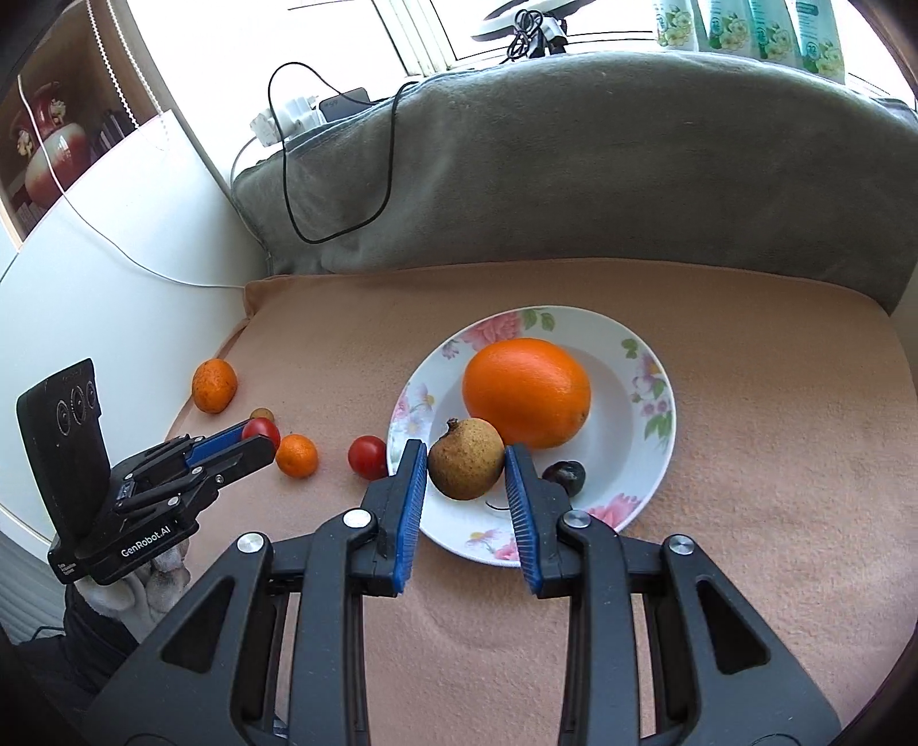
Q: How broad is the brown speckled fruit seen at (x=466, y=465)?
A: 0.025m
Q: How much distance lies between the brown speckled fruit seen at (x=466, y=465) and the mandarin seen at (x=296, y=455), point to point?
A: 0.198m
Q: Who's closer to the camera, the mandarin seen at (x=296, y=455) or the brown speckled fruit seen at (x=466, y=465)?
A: the brown speckled fruit
